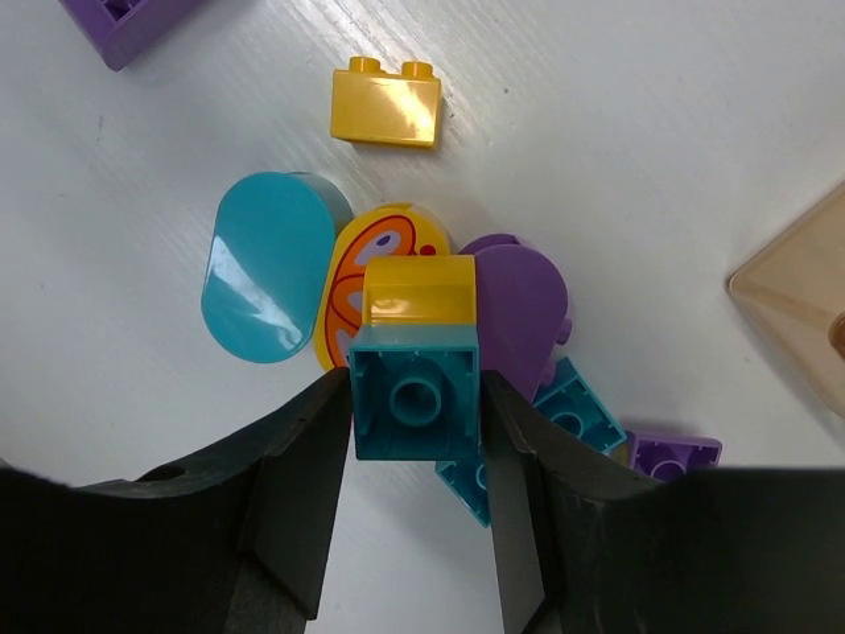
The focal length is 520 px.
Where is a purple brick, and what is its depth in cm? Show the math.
Position in the image: (662, 456)
Edge pixels: (630, 455), (717, 462)
Apparent size = √((717 − 630)² + (462 − 455)²) = 87 px
Real size ≈ 3.2 cm
Distance = focal length × real size / apparent size = 520 × 3.2 / 87 = 19.1 cm
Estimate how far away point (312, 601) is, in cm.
10.5
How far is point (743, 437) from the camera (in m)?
0.207
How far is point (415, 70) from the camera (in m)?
0.152
